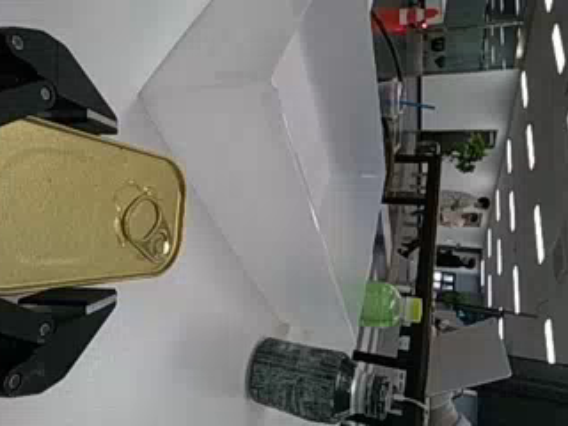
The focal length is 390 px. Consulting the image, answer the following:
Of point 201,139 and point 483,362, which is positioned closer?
point 201,139

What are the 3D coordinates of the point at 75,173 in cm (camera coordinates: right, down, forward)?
(-7.3, -1.4, 13.3)

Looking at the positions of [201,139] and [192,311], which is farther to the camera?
[192,311]

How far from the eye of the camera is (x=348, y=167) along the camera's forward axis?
1.909ft

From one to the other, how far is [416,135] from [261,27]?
9616 mm

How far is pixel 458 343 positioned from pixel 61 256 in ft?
4.45

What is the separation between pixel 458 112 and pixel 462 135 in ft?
1.72

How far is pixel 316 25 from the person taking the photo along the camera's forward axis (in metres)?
0.43

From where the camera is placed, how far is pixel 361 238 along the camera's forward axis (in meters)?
0.51

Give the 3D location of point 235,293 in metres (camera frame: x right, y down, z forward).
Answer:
(-0.045, 0.074, 0.350)

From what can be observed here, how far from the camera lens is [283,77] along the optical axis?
1.358 feet

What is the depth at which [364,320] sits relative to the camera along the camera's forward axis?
484 mm

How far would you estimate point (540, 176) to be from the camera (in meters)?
6.15

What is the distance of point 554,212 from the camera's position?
5.36 m

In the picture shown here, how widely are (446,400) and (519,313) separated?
18.687ft

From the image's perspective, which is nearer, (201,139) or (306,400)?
(201,139)

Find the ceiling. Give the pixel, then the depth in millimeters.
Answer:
(558,213), 5224 millimeters

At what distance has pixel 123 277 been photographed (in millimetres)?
161
